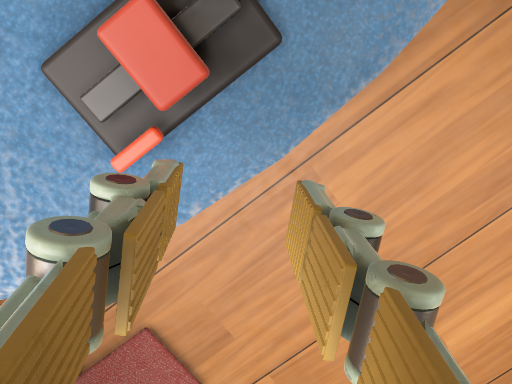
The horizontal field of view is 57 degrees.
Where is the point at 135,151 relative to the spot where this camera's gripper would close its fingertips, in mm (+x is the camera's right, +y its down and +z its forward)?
(-63, -36, 83)

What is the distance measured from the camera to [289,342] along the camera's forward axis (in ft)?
3.898

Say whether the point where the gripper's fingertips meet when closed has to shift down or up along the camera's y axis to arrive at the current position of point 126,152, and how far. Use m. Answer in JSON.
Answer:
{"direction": "up", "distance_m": 0.036}

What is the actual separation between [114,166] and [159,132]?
34mm

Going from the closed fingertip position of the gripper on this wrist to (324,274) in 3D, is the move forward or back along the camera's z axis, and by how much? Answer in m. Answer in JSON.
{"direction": "back", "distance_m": 0.047}

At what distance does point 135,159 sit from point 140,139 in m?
0.013

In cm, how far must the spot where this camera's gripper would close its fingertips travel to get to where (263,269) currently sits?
94.7

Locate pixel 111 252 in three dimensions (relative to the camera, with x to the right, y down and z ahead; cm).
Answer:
(-4.3, 1.8, 14.1)

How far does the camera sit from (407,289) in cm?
12.2

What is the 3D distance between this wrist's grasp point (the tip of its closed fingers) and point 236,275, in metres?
0.952

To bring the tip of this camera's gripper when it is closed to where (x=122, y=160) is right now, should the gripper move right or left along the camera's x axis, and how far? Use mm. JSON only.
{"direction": "left", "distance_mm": 71}

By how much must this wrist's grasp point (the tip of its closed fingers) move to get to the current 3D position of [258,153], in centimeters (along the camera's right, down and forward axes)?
(1.0, -3.8, 11.2)

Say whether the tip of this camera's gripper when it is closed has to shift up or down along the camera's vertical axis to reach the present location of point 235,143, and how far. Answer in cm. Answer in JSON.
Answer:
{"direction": "up", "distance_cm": 4.4}

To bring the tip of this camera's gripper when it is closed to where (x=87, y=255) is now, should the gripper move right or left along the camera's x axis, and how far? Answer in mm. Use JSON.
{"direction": "left", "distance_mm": 31}

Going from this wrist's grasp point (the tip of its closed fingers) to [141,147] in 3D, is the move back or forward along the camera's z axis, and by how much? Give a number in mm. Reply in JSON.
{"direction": "forward", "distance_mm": 82}

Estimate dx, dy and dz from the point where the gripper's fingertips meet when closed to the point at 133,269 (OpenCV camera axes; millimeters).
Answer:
(-25, 9, -68)

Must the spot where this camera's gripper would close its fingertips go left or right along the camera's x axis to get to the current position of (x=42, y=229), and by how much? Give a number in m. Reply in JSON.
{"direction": "left", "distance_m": 0.045}

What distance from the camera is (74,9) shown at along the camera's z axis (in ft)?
0.928

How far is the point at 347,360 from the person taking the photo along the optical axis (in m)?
0.138
